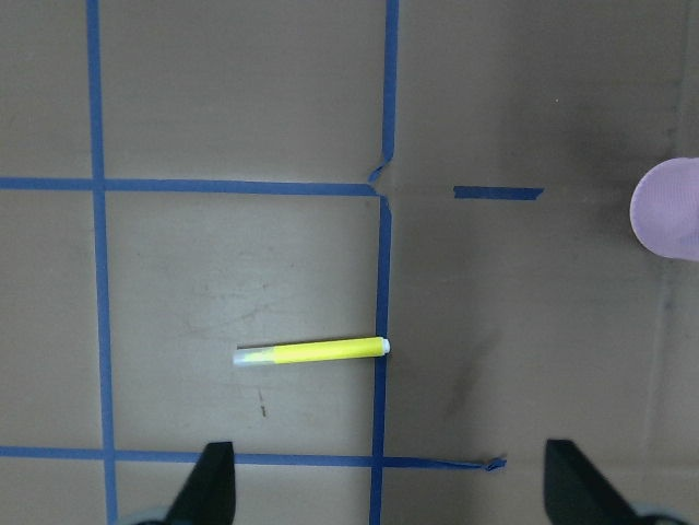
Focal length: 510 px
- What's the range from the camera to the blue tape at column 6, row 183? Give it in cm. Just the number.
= 41.9
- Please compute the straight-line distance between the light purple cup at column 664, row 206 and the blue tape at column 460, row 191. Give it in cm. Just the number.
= 15.7
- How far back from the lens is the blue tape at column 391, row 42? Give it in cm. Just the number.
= 40.4
